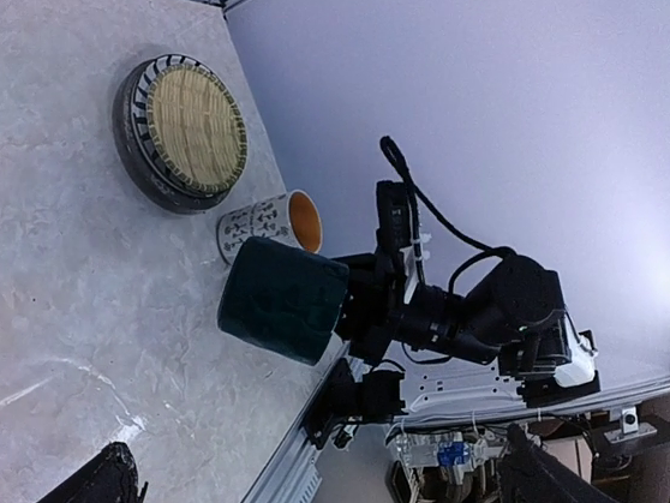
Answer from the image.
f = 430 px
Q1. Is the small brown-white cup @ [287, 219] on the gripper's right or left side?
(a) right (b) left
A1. b

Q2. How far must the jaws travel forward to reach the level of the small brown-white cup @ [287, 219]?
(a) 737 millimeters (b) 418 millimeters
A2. b

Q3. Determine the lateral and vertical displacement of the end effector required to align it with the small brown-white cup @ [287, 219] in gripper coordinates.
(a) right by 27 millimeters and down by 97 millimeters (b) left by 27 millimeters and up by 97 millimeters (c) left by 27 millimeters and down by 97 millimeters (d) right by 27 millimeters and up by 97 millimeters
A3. c

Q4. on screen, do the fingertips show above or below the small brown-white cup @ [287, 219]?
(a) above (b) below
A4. b

